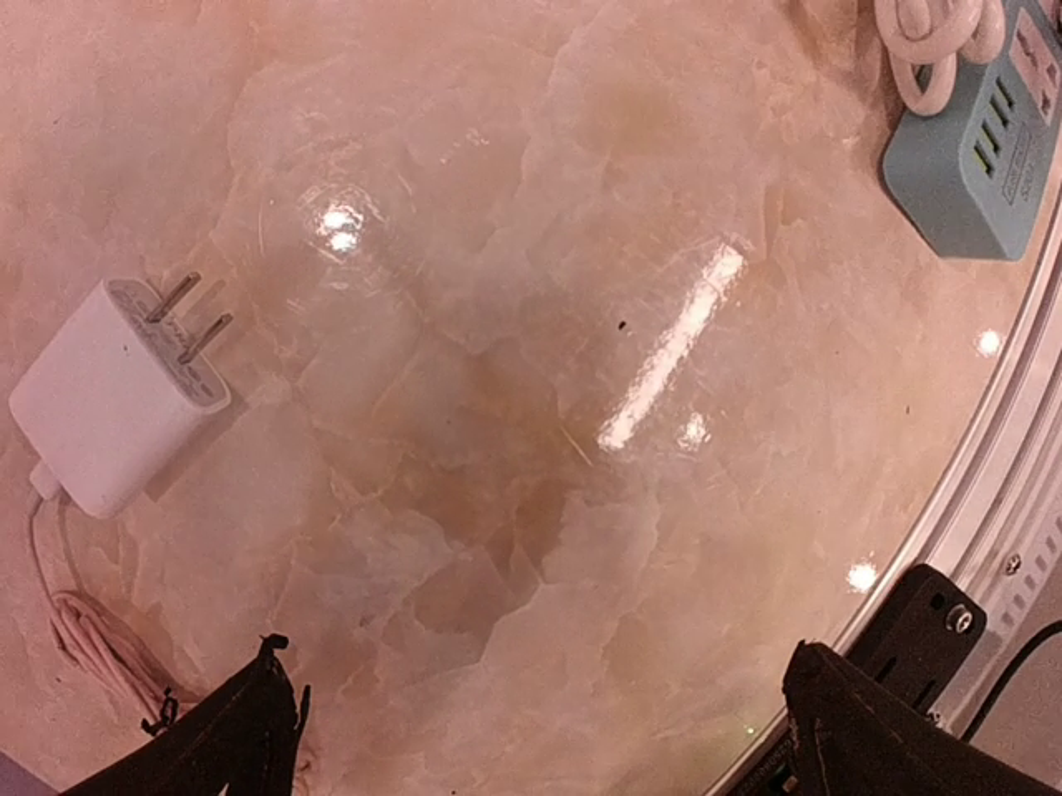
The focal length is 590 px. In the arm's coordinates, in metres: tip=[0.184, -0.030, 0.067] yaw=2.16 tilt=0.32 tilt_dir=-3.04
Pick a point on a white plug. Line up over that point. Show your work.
White plug: pixel (120, 390)
Where the gripper would land: (502, 548)
Error right in the image: about -0.085 m
Error up in the image: about 0.052 m
Image right, in the arm's axes = (cos(yaw), sin(yaw)) = (cos(2.16), sin(2.16)) = (-0.556, 0.831)
Image up, in the arm's axes = (-sin(yaw), cos(yaw)) = (-0.831, -0.556)
Move = error right * image right + error up * image up = -0.085 * (-0.556, 0.831) + 0.052 * (-0.831, -0.556) = (0.004, -0.100) m
Goal = tip + move = (0.184, -0.030) + (0.004, -0.100) = (0.188, -0.130) m
Distance to move = sqrt(0.004^2 + (-0.100)^2) = 0.100 m
Lined up before the move (within 0.02 m)? 0.100 >= 0.02, so no
